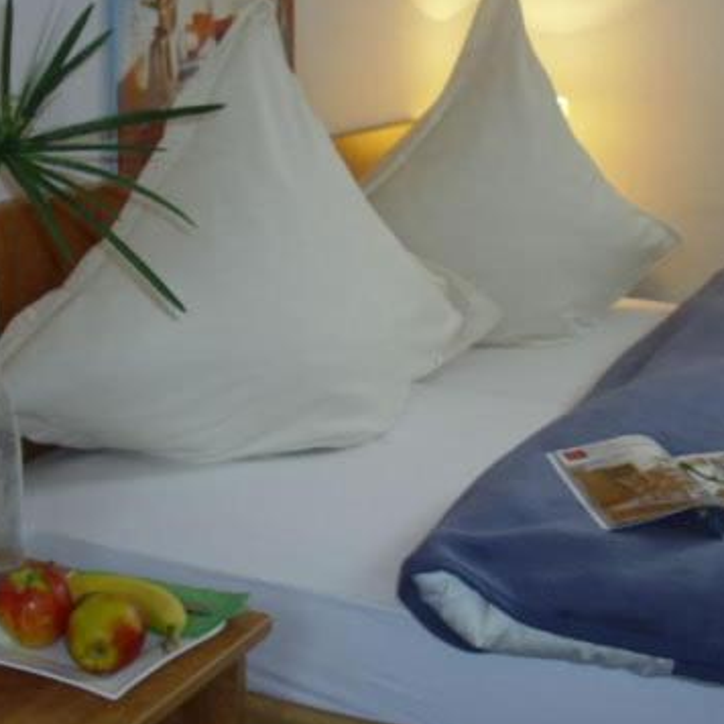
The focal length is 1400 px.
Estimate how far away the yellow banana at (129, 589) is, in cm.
149.3
